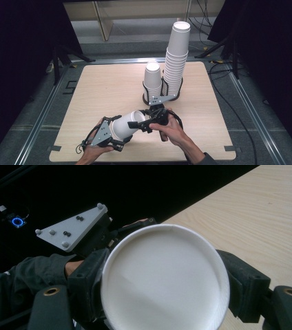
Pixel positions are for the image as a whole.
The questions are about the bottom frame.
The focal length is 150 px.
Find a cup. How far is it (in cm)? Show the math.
Pixel: (162, 278)
Opposite edges: (103, 276), (227, 276)
Size in the image = 227 − 103 = 124 px
Physical size ≈ 5.9 cm
Distance = focal length × physical size / size in the image = 150 × 5.9 / 124 = 7.1 cm
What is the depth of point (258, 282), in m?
0.07
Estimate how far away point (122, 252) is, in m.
0.07
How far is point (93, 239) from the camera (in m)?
0.17
